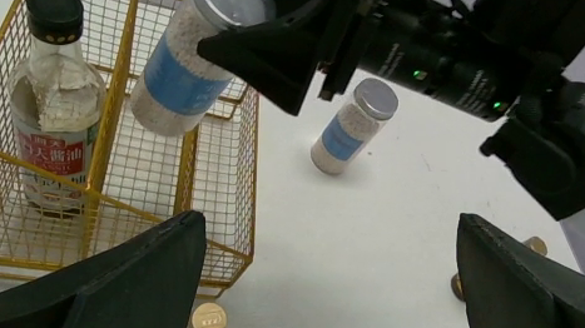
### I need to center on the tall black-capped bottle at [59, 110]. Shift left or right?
Left

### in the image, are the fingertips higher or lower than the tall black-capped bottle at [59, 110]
Lower

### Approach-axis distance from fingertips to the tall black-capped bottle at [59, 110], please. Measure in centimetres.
16.9 centimeters

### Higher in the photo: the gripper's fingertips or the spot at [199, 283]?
The gripper's fingertips

